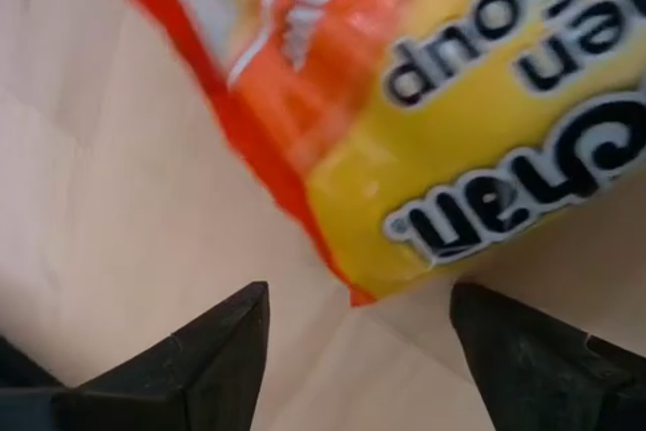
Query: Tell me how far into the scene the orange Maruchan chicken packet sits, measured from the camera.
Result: I'd estimate 6.1 centimeters.
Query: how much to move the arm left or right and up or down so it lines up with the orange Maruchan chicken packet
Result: About 0.5 centimeters to the right and 5.0 centimeters up.
